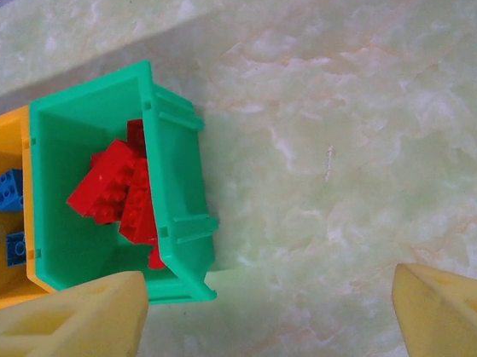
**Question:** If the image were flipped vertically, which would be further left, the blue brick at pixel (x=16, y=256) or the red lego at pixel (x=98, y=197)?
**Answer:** The blue brick

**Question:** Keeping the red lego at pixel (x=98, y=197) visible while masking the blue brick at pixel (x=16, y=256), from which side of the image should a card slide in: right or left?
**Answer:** Left

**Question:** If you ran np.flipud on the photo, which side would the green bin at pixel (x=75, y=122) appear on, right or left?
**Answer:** Left

